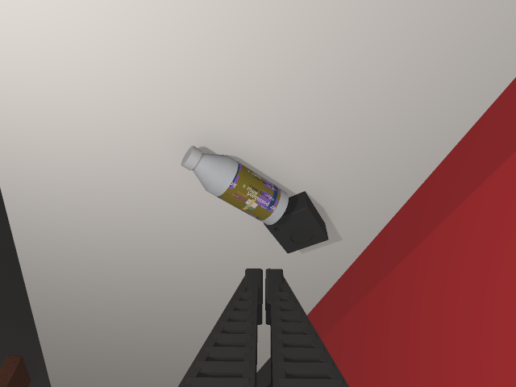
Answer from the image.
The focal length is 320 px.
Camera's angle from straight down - 42°
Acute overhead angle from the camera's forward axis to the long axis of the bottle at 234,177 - 51°
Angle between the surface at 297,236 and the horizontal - 1°
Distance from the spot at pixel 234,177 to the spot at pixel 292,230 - 14 cm
